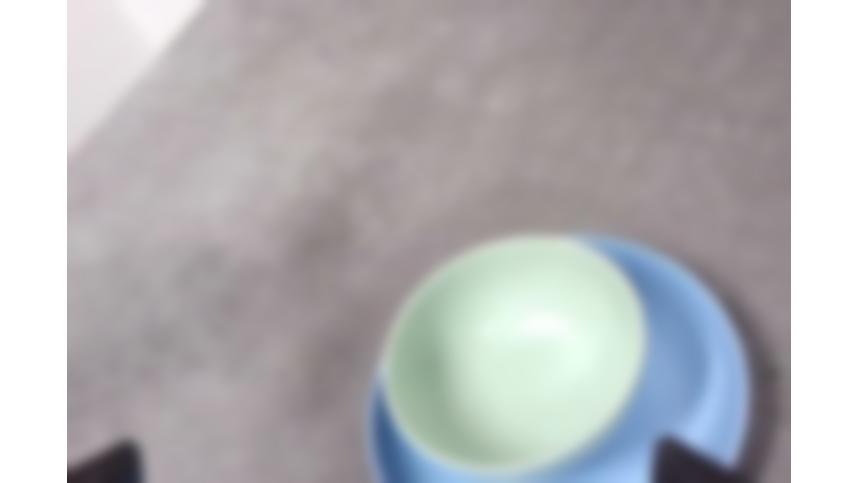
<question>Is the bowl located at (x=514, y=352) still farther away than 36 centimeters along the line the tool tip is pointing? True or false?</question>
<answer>False</answer>
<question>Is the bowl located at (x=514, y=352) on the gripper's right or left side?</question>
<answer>right</answer>
